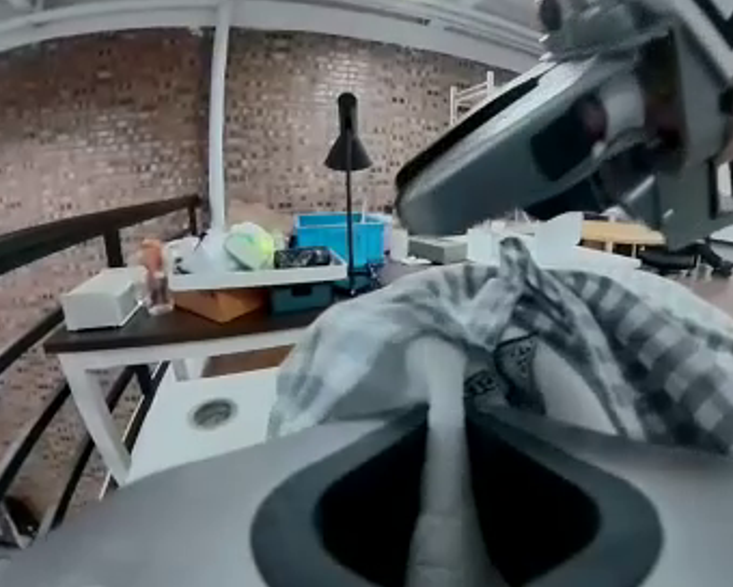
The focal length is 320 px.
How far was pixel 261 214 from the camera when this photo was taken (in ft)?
3.643

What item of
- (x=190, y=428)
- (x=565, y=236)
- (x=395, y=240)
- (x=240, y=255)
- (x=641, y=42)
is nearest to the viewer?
(x=641, y=42)

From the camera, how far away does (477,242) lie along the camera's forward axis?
46.88 inches

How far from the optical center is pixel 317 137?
2.691 m

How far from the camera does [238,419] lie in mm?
416

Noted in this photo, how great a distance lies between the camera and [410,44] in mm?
2560

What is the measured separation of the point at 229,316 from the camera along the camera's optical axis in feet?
2.395

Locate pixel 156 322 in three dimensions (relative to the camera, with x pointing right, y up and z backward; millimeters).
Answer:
(-494, -77, -737)

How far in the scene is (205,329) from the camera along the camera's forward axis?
71.6 cm

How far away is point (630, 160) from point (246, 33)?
3249mm

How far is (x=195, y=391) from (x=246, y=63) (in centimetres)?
289.3

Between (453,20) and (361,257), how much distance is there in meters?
2.678

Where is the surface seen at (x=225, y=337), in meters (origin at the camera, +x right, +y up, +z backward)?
(-0.309, -0.100, -0.717)

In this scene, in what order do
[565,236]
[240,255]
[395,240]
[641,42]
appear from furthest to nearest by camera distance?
[395,240] → [565,236] → [240,255] → [641,42]

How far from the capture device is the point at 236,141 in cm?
254.1

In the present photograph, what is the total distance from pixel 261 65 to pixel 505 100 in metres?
3.049

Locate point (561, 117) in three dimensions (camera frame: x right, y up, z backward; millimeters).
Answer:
(69, 63, -92)

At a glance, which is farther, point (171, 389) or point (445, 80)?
point (445, 80)

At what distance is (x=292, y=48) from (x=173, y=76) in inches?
40.58

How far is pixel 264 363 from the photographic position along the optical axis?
1.990m

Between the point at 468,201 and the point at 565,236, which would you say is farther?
the point at 565,236

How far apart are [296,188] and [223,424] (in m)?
2.638

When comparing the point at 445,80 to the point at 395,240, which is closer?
the point at 395,240
